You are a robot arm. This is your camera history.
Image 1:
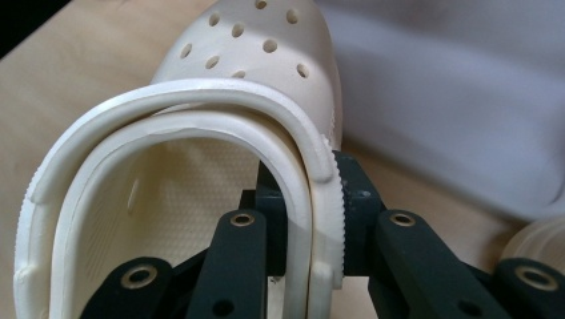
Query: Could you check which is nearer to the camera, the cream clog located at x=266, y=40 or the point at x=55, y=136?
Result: cream clog located at x=266, y=40
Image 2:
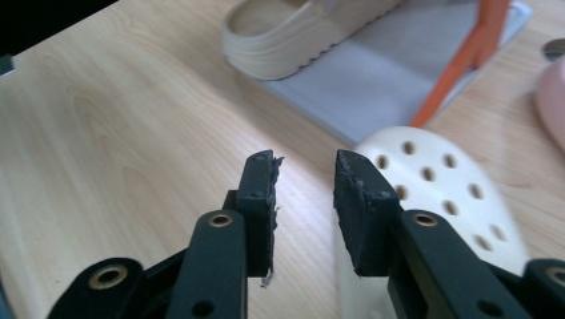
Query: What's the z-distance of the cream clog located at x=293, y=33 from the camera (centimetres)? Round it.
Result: 27
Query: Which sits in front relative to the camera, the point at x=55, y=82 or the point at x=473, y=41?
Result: point at x=473, y=41
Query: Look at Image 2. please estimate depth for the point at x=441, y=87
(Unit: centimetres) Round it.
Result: 21
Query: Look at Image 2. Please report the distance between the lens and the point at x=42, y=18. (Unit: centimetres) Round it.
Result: 47
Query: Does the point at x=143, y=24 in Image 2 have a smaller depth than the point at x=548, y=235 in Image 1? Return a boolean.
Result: False
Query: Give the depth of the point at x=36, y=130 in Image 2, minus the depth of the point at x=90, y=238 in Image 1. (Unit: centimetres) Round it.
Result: 24
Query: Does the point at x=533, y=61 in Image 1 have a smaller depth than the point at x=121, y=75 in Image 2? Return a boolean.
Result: True
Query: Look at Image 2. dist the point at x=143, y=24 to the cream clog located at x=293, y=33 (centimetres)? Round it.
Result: 28
